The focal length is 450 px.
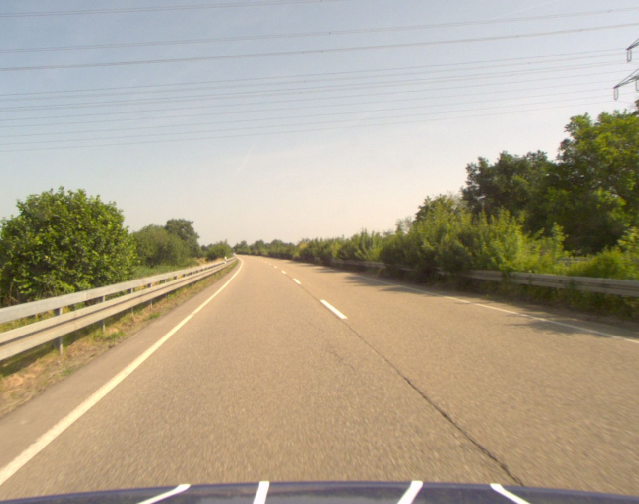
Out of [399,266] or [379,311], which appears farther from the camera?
[399,266]

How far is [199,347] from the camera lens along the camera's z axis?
7.88m

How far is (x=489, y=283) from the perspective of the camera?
48.4 feet

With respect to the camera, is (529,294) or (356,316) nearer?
(356,316)

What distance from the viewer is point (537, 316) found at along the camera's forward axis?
439 inches

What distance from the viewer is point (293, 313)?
1212cm

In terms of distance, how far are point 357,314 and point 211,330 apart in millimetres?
3857

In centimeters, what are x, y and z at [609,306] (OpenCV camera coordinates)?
(589, 114, 1015)

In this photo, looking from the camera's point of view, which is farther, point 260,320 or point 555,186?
point 555,186

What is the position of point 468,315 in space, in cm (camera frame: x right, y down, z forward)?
(339, 151, 1108)

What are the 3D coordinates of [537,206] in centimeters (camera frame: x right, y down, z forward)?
(2334, -484, 5290)

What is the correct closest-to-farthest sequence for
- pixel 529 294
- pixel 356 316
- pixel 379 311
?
pixel 356 316
pixel 379 311
pixel 529 294

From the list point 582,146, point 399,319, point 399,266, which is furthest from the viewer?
point 582,146

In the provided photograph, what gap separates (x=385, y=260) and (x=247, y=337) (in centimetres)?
1586

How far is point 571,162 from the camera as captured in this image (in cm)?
5031

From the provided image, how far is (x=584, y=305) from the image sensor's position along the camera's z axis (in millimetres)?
10615

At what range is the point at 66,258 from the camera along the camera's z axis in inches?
459

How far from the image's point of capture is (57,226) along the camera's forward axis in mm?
12158

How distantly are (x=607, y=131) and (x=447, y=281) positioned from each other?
1594 inches

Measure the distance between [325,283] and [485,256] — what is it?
962 cm

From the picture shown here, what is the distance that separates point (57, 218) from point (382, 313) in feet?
30.7

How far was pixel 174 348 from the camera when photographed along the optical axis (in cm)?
784

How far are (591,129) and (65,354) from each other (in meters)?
57.5
